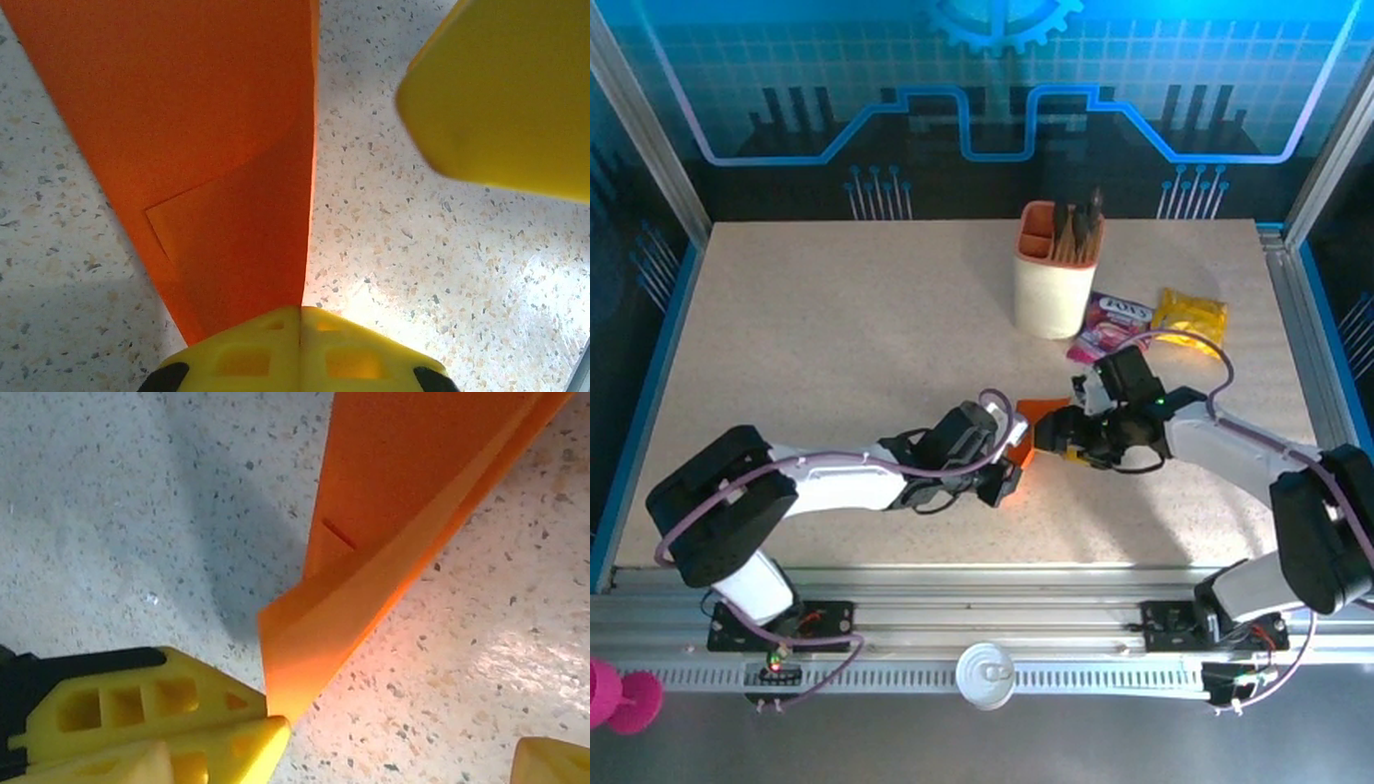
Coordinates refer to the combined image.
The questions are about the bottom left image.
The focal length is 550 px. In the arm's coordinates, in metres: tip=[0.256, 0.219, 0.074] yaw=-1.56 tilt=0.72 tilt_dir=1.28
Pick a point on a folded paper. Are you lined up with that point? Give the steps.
Folded paper: pixel (471, 403)
Spot straight below the gripper: (503, 644)
Error right in the picture ≈ -0.011 m
Error up in the picture ≈ 0.060 m
Picture right, in the arm's axes = (cos(yaw), sin(yaw)) = (cos(-1.56), sin(-1.56)) = (0.011, -1.000)
Picture up, in the arm's axes = (-sin(yaw), cos(yaw)) = (1.000, 0.011)
Move = error right × picture right + error up × picture up = -0.011 × (0.011, -1.000) + 0.060 × (1.000, 0.011) = (0.060, 0.012) m
Goal = tip + move = (0.256, 0.219) + (0.060, 0.012) = (0.316, 0.231) m
Length of the move = √(0.060² + 0.012²) = 0.061 m
Lined up (within 0.02 m)? 0.061 ≥ 0.02, so no
